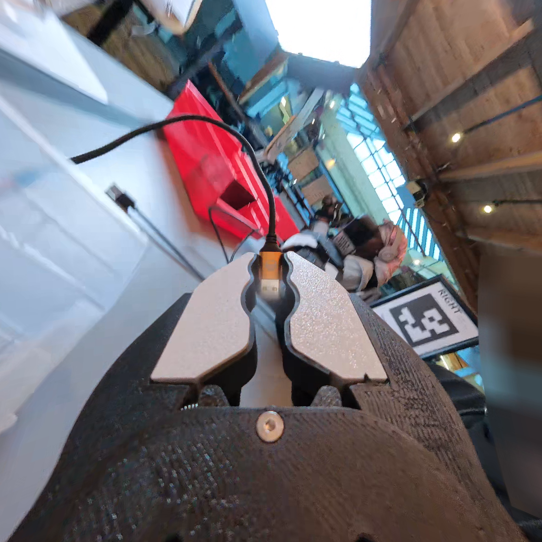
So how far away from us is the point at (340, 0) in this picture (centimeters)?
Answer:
47.5 cm
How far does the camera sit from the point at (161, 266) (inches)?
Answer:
10.8 in
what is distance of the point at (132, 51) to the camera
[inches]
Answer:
113.3 in
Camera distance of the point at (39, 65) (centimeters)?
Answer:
26.9 cm
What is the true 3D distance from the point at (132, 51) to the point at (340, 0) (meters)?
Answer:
3.776 m
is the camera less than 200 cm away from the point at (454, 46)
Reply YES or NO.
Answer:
NO
